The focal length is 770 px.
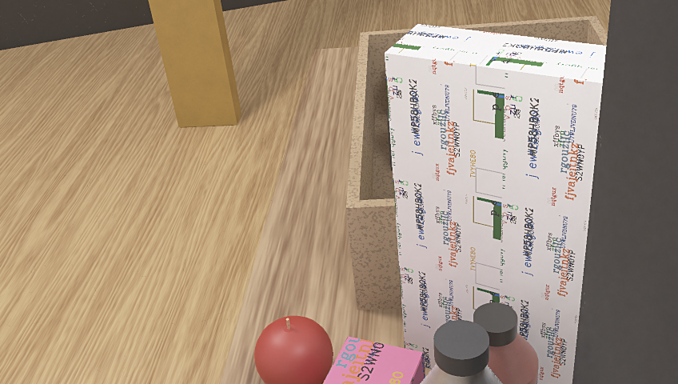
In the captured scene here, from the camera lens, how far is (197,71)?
7.842 ft

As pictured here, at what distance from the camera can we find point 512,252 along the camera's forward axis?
1.829ft

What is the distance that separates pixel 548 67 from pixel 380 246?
0.890 ft

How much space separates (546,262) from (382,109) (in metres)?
0.544

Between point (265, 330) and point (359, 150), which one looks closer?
point (265, 330)

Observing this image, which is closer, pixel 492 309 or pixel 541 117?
pixel 541 117

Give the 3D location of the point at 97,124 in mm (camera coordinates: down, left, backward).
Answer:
(-226, 811, -2591)

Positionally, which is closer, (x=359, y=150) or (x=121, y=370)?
(x=359, y=150)

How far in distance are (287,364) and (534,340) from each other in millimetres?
196

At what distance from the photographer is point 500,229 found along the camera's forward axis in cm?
55.1

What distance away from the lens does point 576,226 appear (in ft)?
1.699

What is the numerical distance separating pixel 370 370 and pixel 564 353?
14.7 centimetres

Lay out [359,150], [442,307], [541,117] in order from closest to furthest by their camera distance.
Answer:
1. [541,117]
2. [442,307]
3. [359,150]

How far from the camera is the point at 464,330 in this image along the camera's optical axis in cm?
42.5

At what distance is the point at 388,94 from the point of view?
21.19 inches

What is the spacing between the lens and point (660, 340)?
307 mm

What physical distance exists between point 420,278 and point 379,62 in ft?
1.535

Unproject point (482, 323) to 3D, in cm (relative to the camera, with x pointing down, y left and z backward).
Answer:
(8.9, -9.8, -52.5)

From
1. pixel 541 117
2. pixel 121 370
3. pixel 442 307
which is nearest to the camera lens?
pixel 541 117

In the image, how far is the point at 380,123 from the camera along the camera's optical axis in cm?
104.2

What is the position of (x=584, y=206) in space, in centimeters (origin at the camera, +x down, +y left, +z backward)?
(0.9, -16.1, -50.6)

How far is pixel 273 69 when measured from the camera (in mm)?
2827

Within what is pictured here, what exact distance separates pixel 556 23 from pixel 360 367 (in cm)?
58.5
